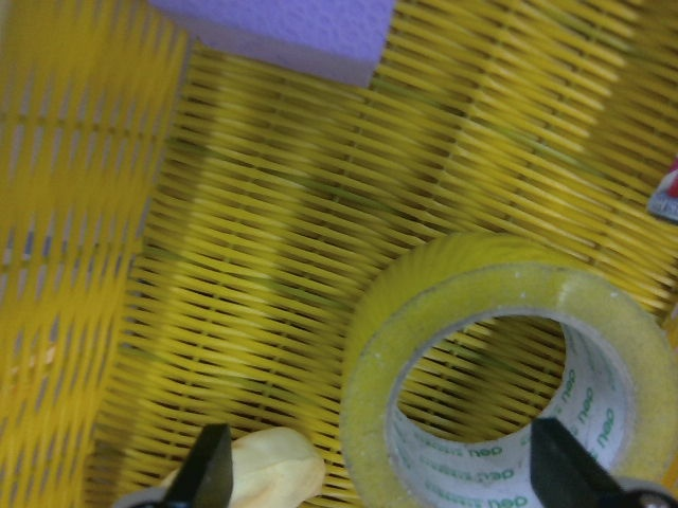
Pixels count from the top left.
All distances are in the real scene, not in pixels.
Measured point to point, the point at (53, 245) and the point at (172, 203) are five centimetres apart.
Measured in 3D, the distance from the point at (468, 137) to the point at (457, 452) is thirteen centimetres.
Along the camera's viewing axis, the point at (172, 203) is twenty centimetres out.
Measured from the camera, the point at (53, 245) is sixteen centimetres away.
Of the point at (314, 333) and the point at (662, 384), the camera is farther from the point at (314, 333).
The point at (457, 452) has a depth from the camera of twenty-one centimetres.
